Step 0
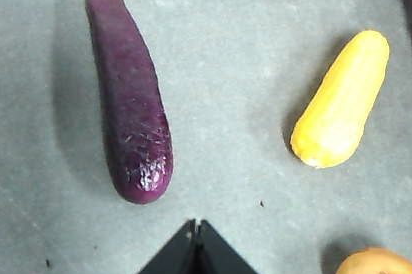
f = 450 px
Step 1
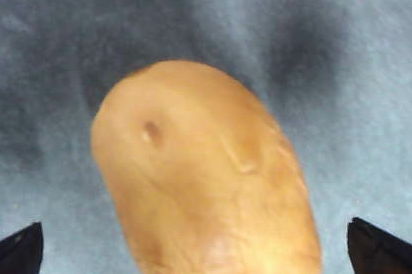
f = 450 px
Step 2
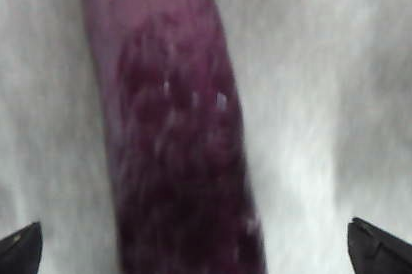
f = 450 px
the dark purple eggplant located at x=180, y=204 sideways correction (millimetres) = left by 4
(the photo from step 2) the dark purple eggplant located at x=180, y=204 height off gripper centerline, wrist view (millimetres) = up by 18
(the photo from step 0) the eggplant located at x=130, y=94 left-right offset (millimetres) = left by 41
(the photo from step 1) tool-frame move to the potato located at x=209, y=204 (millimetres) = right by 3, up by 17 and back by 13
